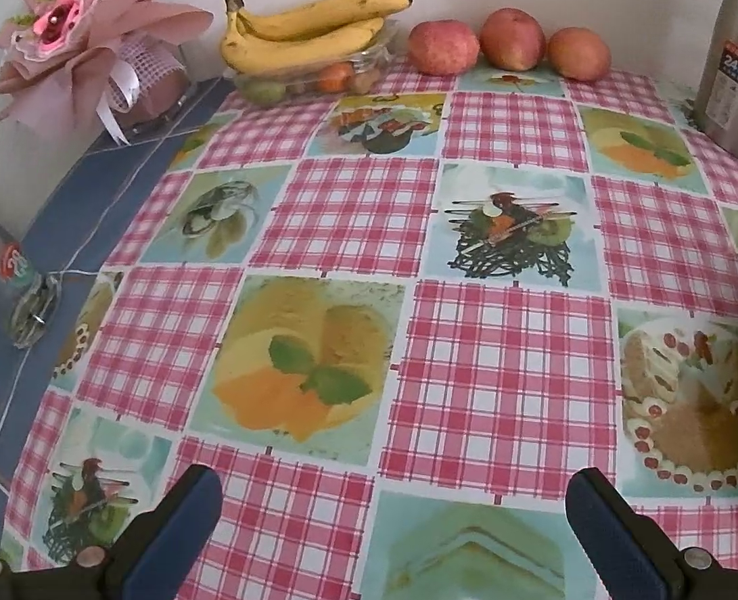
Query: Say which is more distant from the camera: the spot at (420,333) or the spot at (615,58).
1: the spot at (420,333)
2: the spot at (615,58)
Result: 2
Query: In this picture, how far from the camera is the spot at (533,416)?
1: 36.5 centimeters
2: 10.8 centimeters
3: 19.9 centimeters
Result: 3
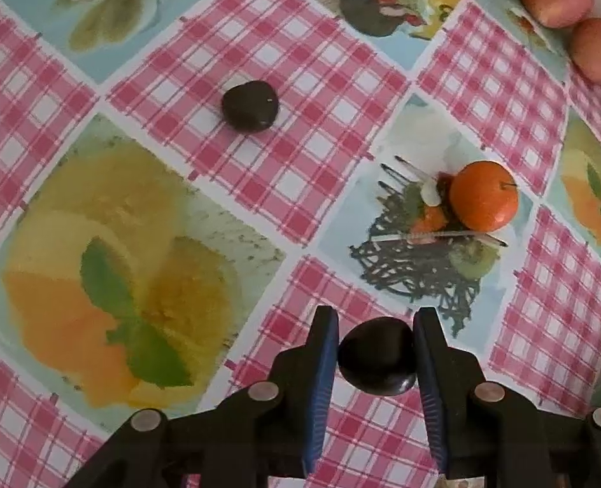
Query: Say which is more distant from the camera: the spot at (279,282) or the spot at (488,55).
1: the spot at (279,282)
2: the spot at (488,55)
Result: 2
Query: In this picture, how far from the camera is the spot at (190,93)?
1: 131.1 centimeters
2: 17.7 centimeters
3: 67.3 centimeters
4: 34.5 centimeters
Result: 2
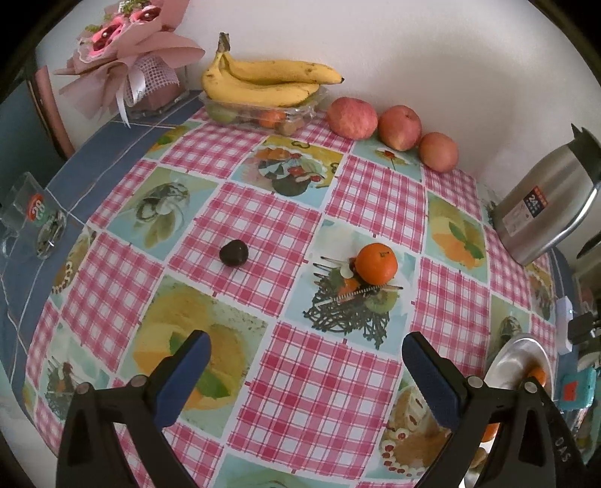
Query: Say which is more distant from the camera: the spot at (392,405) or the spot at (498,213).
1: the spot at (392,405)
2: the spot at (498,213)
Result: 2
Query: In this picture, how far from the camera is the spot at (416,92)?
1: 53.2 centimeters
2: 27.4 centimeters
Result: 2
